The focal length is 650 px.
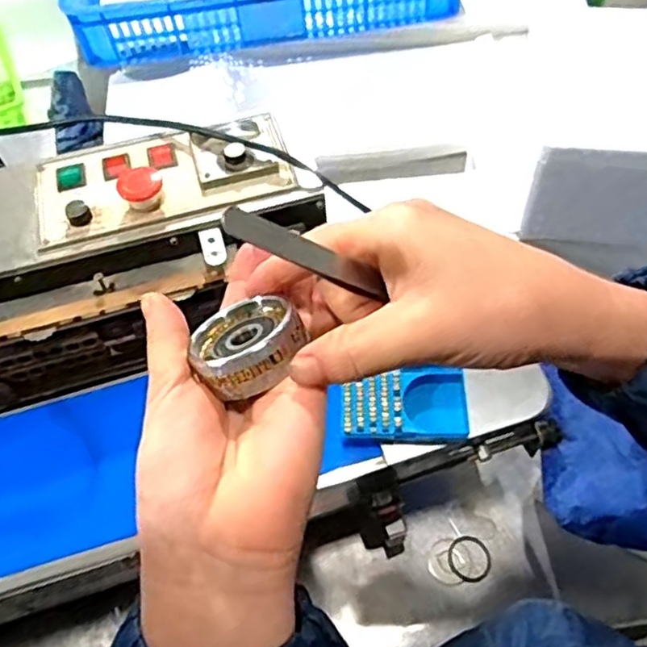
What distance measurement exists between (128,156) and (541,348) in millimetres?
470

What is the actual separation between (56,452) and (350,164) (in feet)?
1.852

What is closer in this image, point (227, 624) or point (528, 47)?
point (227, 624)

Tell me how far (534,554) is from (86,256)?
0.511 metres

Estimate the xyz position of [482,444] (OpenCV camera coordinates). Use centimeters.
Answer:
(13.8, 10.2, 56.7)

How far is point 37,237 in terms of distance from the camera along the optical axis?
54.6 centimetres

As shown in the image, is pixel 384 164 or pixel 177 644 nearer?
pixel 177 644

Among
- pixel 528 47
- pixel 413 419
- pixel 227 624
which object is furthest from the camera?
pixel 528 47

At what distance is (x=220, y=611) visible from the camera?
0.222 m

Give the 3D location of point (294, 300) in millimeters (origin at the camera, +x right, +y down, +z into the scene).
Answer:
(-13, -11, 291)

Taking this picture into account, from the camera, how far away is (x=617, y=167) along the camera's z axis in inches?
23.09

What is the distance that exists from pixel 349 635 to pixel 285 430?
18.43 inches

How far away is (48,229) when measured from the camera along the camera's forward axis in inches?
21.61

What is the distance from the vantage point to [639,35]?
72.6cm

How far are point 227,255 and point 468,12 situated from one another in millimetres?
699

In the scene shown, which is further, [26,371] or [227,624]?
[26,371]

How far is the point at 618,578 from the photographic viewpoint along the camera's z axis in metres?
0.707

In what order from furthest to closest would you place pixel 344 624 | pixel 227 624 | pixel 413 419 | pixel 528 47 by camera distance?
pixel 528 47, pixel 344 624, pixel 413 419, pixel 227 624

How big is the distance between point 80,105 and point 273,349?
2.850 feet

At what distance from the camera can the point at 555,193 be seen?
24.80 inches

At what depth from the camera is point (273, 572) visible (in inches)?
8.89

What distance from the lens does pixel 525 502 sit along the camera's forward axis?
678 mm

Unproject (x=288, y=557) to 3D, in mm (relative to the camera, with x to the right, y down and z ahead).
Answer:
(-12, 79, 228)
